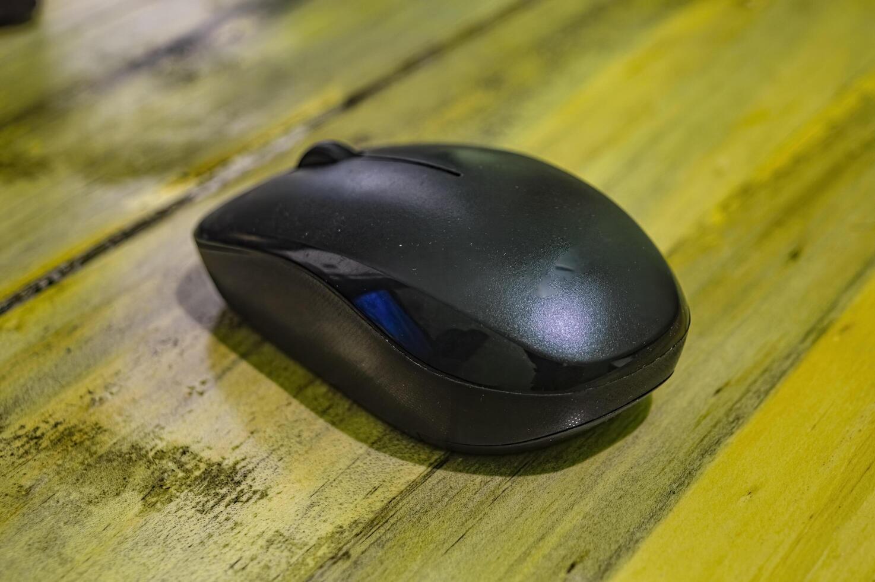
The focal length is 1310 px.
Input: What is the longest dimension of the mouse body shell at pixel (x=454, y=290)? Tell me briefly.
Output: Estimated 9.3 centimetres.
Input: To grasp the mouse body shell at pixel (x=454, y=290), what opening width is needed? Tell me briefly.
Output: 5.5 centimetres or so.
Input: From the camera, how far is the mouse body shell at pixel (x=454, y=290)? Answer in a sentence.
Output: That's 23.8 centimetres.
